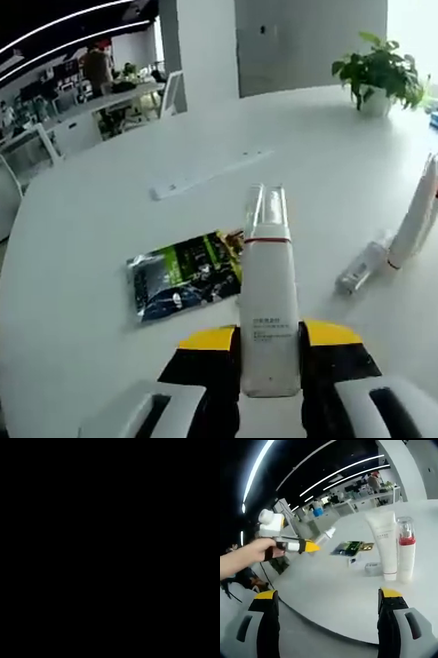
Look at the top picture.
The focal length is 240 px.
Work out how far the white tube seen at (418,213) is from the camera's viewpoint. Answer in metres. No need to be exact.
I'd estimate 0.18m.
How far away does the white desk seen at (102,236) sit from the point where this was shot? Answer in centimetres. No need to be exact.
The depth is 43cm.
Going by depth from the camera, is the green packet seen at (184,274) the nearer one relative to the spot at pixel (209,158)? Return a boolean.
true
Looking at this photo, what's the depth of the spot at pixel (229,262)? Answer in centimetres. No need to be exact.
The spot at pixel (229,262) sits about 33cm away.
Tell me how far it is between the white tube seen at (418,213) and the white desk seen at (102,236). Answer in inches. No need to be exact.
They're about 19in apart.
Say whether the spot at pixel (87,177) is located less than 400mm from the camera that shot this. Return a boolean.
false
